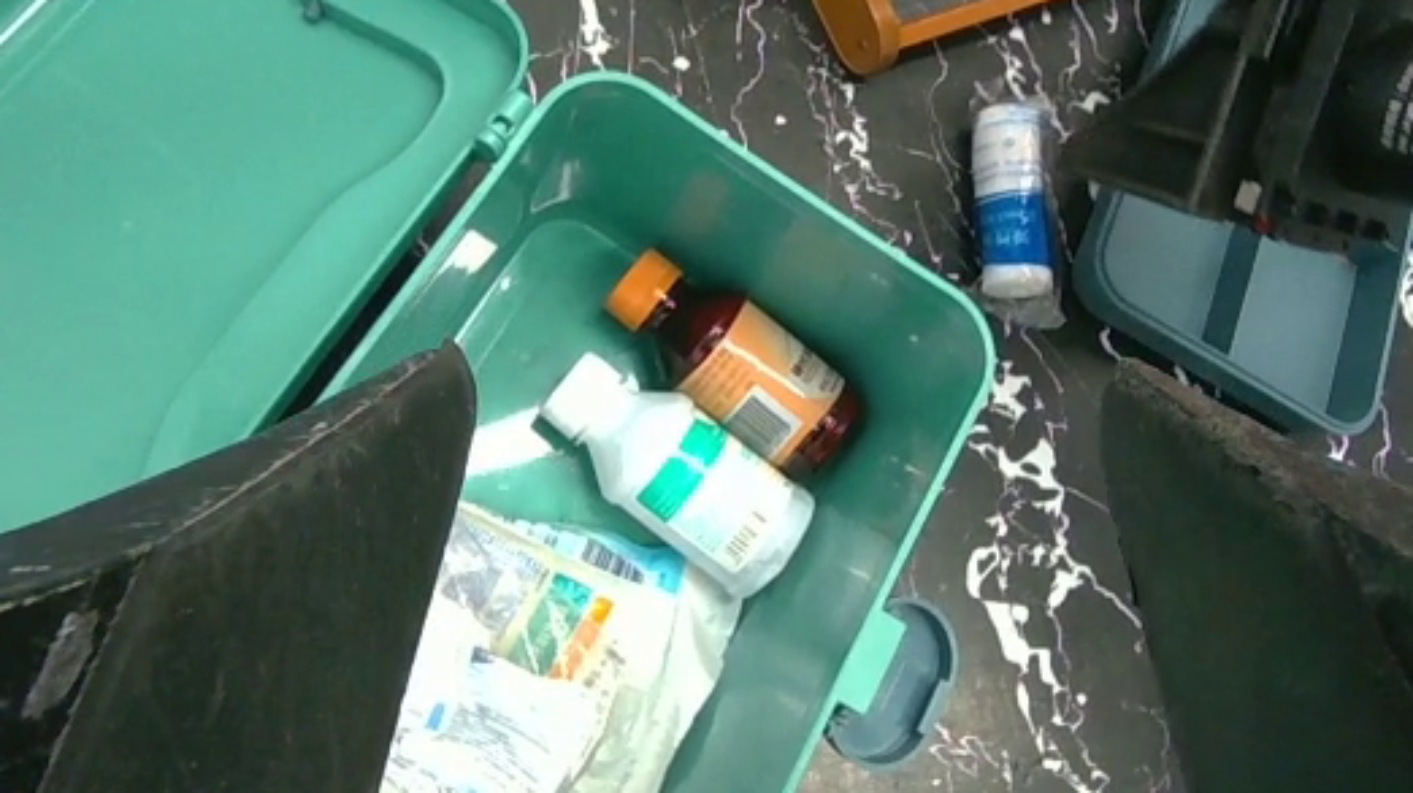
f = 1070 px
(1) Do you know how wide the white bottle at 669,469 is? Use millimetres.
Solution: About 42 millimetres
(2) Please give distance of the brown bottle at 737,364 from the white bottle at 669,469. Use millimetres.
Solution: About 44 millimetres
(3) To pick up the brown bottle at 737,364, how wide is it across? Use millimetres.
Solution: About 41 millimetres
